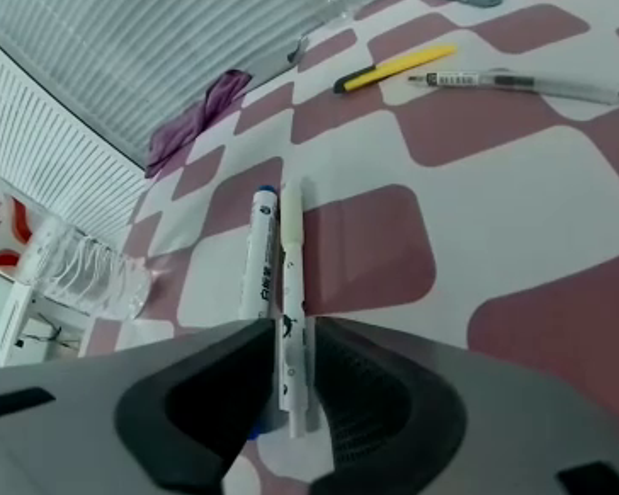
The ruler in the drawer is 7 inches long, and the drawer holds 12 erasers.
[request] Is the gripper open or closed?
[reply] The gripper is partly open, with its jaws on either side of a white pen.
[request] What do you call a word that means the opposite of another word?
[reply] An antonym
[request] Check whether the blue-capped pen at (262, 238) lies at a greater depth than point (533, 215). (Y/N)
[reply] Y
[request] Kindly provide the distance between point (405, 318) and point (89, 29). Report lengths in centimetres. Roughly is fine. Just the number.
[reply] 66
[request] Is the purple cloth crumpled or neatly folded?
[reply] The purple cloth is crumpled.
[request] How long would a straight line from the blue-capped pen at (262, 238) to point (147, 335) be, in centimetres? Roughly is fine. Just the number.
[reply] 14
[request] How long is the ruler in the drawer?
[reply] 7 inches
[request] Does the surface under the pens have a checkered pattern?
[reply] Yes, it has a checkered pattern.
